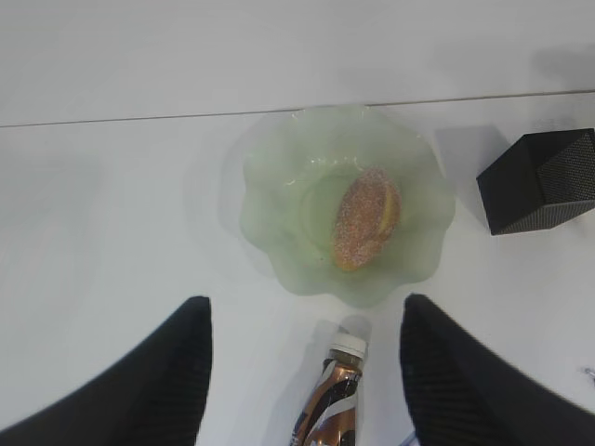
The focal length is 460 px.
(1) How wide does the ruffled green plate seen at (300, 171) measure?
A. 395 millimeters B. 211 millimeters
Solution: B.
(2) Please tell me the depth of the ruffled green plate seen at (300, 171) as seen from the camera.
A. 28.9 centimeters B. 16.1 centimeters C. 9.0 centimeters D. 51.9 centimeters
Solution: D.
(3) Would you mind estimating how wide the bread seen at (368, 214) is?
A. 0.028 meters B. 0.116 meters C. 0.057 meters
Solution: C.
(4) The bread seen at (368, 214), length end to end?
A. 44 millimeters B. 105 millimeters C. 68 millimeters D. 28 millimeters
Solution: B.
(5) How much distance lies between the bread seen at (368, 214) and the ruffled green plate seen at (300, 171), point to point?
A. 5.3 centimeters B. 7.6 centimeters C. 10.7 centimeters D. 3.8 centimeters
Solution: C.
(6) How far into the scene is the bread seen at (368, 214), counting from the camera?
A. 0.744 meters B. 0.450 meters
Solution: B.
